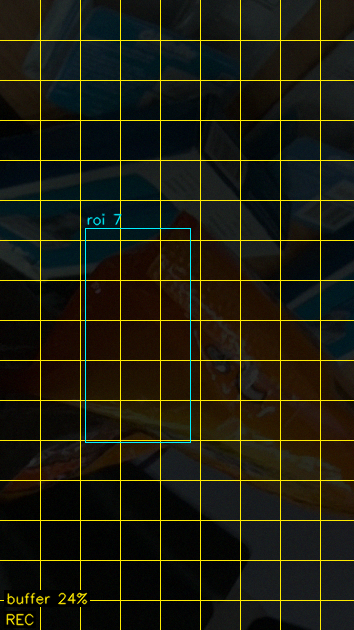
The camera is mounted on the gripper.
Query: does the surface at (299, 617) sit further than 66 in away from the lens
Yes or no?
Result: no
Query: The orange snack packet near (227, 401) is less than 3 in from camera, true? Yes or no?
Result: no
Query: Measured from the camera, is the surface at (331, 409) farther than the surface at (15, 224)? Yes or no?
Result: no
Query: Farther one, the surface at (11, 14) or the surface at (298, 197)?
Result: the surface at (298, 197)
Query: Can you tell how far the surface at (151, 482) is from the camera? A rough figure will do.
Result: approximately 9 in
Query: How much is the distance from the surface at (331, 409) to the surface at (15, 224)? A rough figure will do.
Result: approximately 15 in
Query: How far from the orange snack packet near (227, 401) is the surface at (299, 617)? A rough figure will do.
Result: approximately 28 in
